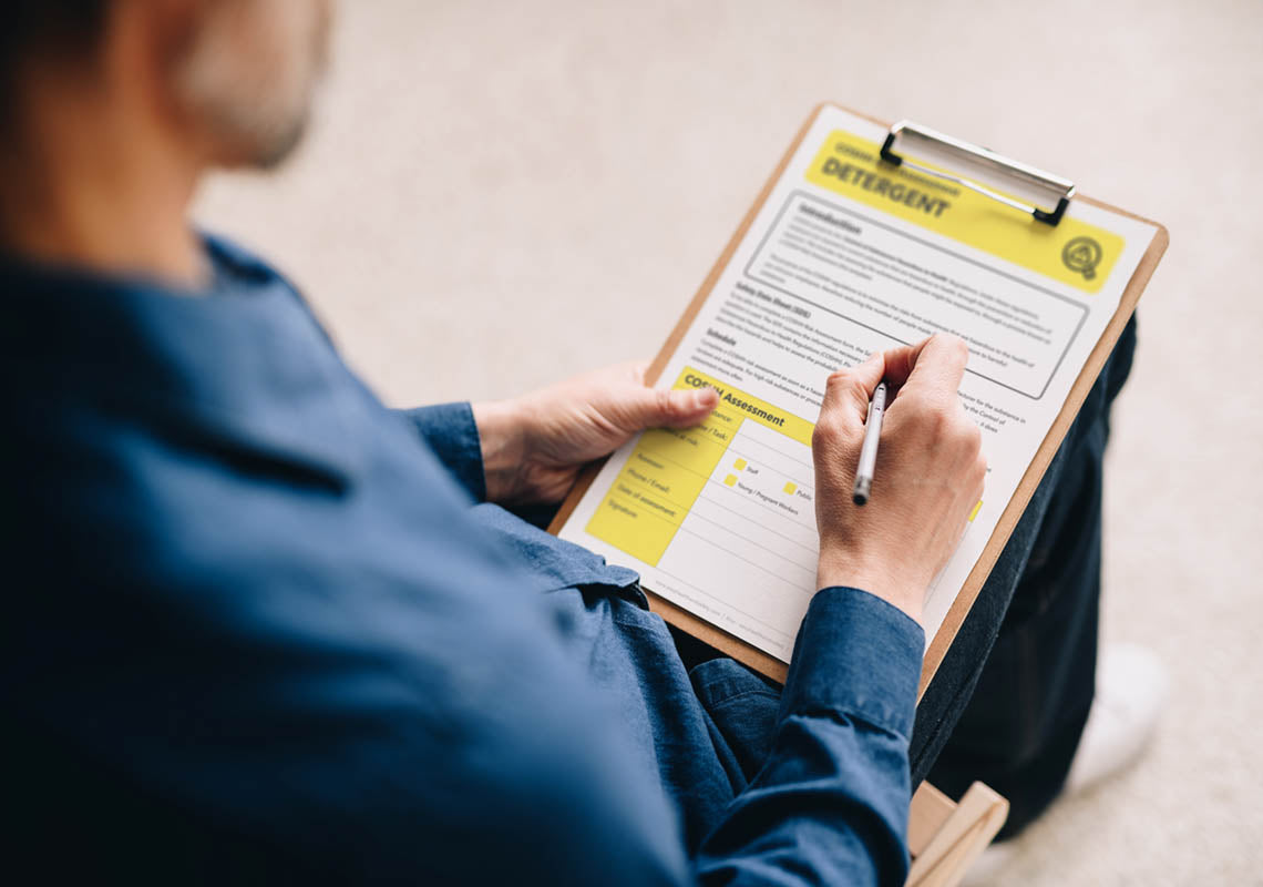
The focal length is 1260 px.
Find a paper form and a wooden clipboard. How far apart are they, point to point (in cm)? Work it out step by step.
Paper form: at (829, 319), depth ~ 73.9 cm
Wooden clipboard: at (1018, 497), depth ~ 68.3 cm
Offset in the image plane ~ 13.8 cm
Depth offset = 73.9 - 68.3 = 5.6 cm
Total distance = sqrt(offset in the image plane**2 + depth offset**2) = sqrt(13.8**2 + 5.6**2) = 14.9 cm
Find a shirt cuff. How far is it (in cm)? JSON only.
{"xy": [856, 661], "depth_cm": 61.8}
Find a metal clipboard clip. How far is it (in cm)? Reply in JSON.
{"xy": [988, 163], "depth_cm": 74.4}
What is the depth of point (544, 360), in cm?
127.9
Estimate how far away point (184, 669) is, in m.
0.44
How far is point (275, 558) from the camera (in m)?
0.45
